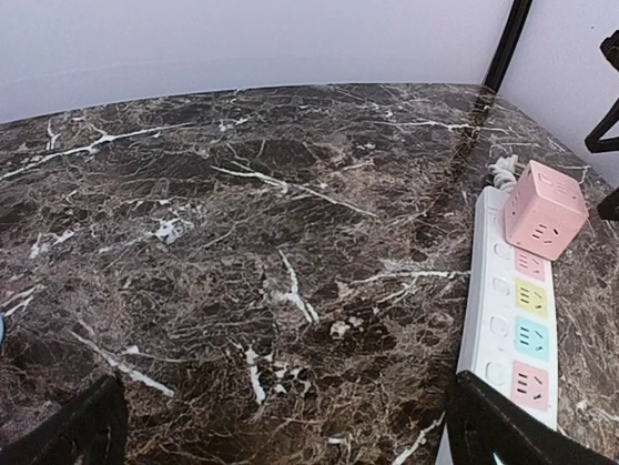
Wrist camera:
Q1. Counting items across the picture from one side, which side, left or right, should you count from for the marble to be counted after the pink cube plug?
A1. Right.

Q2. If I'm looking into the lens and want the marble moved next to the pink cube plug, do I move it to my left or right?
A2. Left.

